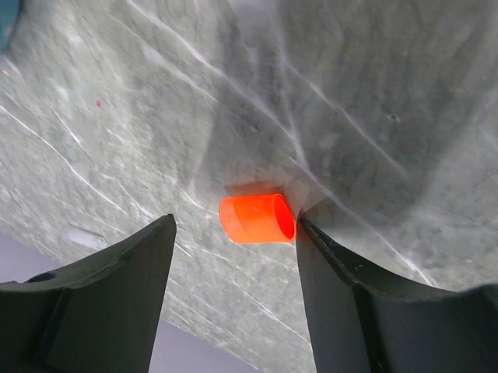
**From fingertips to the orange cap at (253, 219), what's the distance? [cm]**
1.3cm.

